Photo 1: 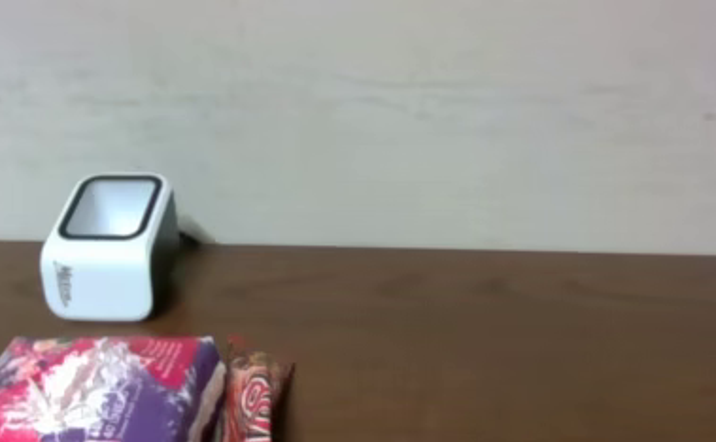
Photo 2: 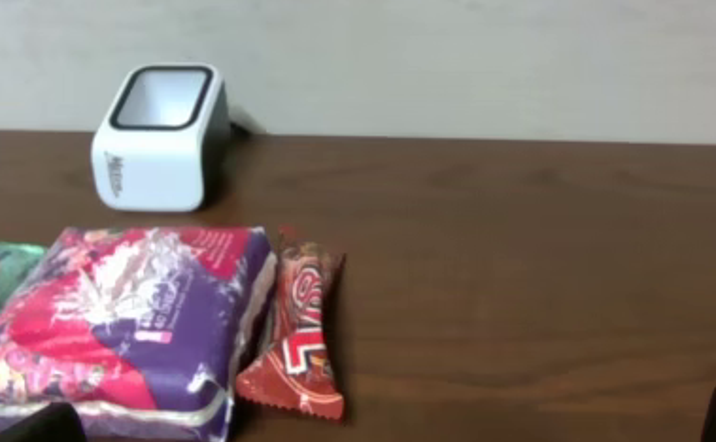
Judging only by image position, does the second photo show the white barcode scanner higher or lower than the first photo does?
higher
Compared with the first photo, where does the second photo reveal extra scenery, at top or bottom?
bottom
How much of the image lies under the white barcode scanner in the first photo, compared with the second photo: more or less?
less
